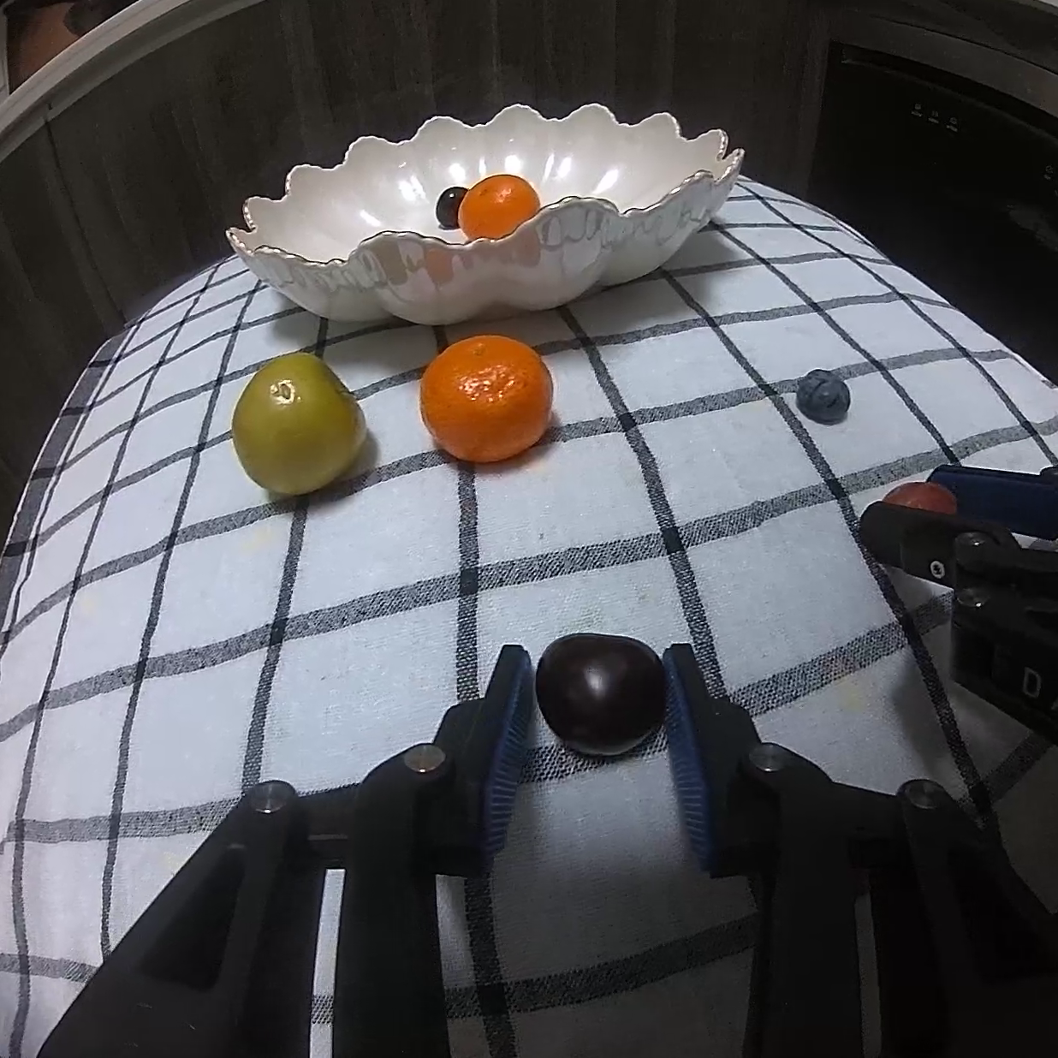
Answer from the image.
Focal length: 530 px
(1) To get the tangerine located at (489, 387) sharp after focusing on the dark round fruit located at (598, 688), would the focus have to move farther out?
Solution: yes
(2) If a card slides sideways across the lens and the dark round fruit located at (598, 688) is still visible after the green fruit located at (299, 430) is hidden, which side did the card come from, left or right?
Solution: left
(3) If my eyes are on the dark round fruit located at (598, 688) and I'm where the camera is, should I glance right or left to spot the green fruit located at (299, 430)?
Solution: left
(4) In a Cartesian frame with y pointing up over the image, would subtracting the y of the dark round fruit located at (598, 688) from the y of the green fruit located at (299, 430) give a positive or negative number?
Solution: positive
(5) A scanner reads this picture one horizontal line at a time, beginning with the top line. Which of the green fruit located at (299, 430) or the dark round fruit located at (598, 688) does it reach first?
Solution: the green fruit
